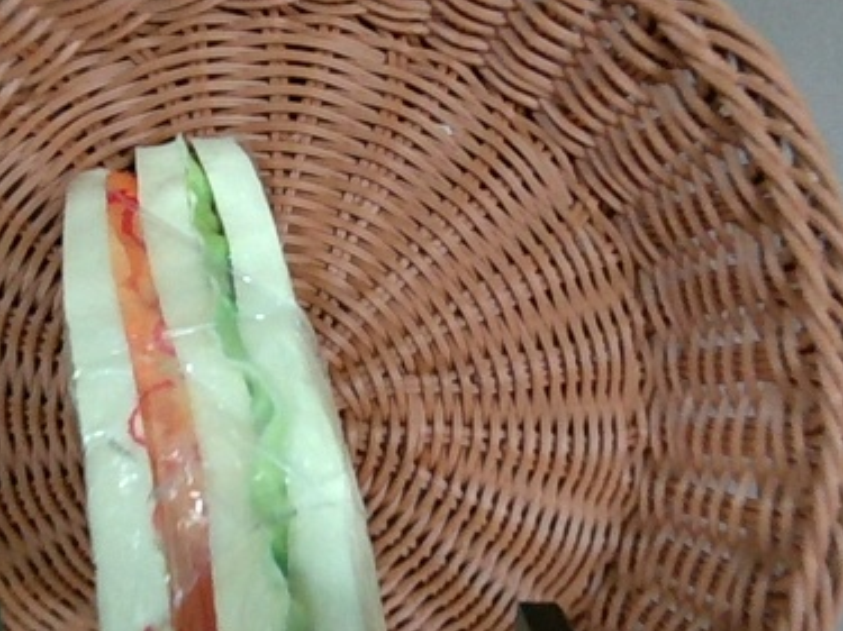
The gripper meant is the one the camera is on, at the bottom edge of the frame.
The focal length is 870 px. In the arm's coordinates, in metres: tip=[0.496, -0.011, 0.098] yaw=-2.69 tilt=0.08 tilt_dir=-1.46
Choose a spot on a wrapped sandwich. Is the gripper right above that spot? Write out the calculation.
Wrapped sandwich: pixel (214, 504)
Spot straight below the gripper: (265, 616)
Error right in the picture: about -0.009 m
Error up in the picture: about 0.022 m
Picture right, in the arm's axes = (cos(yaw), sin(yaw)) = (cos(-2.69), sin(-2.69)) = (-0.900, -0.436)
Picture up, in the arm's axes = (-sin(yaw), cos(yaw)) = (0.436, -0.900)
Move = error right * picture right + error up * picture up = -0.009 * (-0.900, -0.436) + 0.022 * (0.436, -0.900) = (0.018, -0.016) m
Target = tip + move = (0.496, -0.011) + (0.018, -0.016) = (0.514, -0.027) m
Length of the move = sqrt(0.018^2 + (-0.016)^2) = 0.024 m
Lined up (within 0.02 m)? 0.024 >= 0.02, so no
